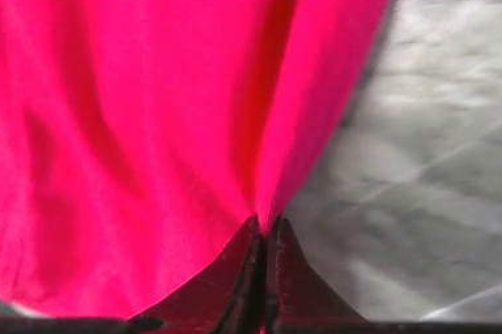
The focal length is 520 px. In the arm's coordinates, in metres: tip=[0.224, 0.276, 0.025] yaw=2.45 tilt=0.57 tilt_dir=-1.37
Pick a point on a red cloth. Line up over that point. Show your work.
Red cloth: at (137, 31)
Spot straight below the gripper: (287, 207)
Gap right in the picture ≈ -0.046 m
Gap up in the picture ≈ 0.050 m
Picture right, in the arm's axes = (cos(yaw), sin(yaw)) = (cos(2.45), sin(2.45)) = (-0.770, 0.638)
Picture up, in the arm's axes = (-sin(yaw), cos(yaw)) = (-0.638, -0.770)
Move = gap right × picture right + gap up × picture up = -0.046 × (-0.770, 0.638) + 0.050 × (-0.638, -0.770) = (0.004, -0.068) m
Goal = tip + move = (0.224, 0.276) + (0.004, -0.068) = (0.228, 0.208) m
Distance to move = √(0.004² + (-0.068)²) = 0.068 m
Lined up before the move (within 0.02 m)? 0.068 ≥ 0.02, so no
